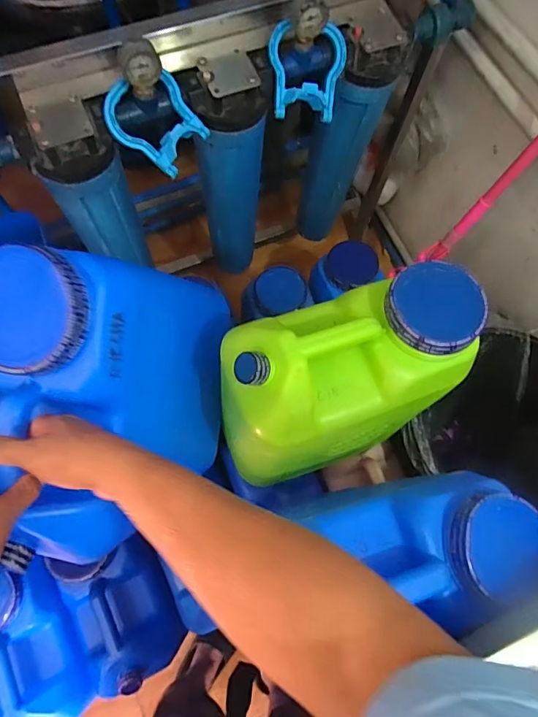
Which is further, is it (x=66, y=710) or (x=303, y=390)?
(x=66, y=710)

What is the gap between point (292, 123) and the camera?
1.46m

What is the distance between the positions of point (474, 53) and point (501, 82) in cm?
8.7

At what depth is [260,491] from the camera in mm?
929

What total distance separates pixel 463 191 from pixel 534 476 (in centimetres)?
70.2

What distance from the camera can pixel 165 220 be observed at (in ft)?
4.76

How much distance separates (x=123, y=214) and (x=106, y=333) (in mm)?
443

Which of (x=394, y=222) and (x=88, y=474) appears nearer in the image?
(x=88, y=474)

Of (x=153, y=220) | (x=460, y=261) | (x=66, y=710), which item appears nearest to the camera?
(x=66, y=710)

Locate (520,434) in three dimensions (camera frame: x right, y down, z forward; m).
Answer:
(0.527, 0.160, 0.958)

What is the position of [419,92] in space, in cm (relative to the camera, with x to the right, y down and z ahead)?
(32.8, -58.3, 99.8)

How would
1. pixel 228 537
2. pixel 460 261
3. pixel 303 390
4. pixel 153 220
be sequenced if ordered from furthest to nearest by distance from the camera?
1. pixel 153 220
2. pixel 460 261
3. pixel 303 390
4. pixel 228 537

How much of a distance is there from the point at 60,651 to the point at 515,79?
1371mm

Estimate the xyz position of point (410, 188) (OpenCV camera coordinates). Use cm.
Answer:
(42.3, -50.8, 136.6)

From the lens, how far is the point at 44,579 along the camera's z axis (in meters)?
0.87

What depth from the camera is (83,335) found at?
16.51 inches

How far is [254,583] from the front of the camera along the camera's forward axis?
28.3cm

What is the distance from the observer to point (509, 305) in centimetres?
115.6

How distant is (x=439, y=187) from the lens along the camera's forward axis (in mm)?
1235

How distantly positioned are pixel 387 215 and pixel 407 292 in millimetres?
1069

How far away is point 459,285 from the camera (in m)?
0.56

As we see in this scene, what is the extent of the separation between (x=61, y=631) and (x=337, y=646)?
820 mm
